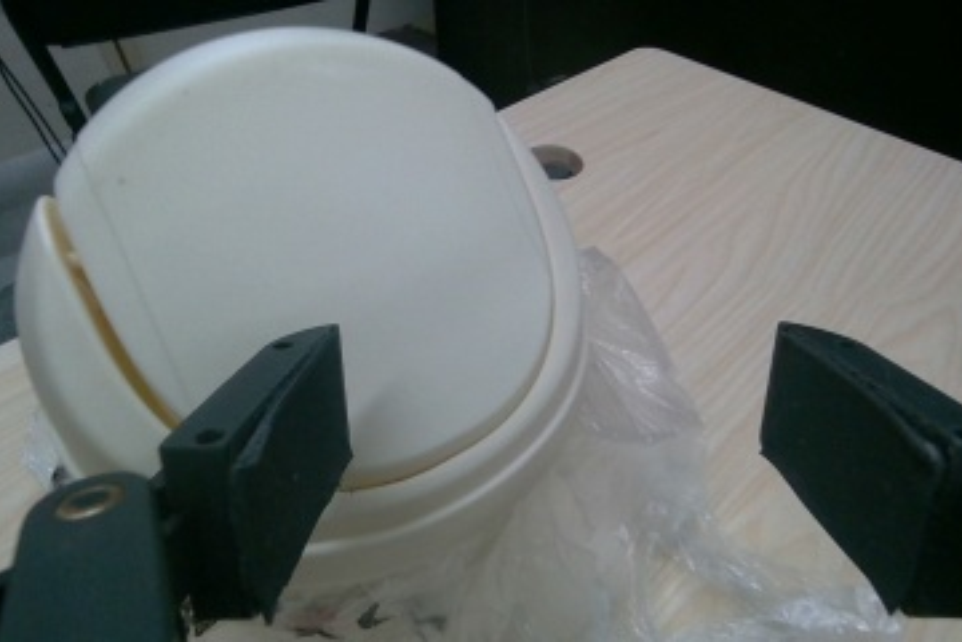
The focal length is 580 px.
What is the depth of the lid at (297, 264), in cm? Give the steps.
Actual size: about 9.2 cm
Edges: (126, 350), (511, 157)
Apparent size = sqrt((511 - 126)^2 + (350 - 157)^2) = 431 px
Depth = focal length * actual size / apparent size = 580 * 9.2 / 431 = 12.4 cm
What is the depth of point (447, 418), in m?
0.118
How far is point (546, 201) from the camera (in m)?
0.151
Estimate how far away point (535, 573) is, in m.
0.174
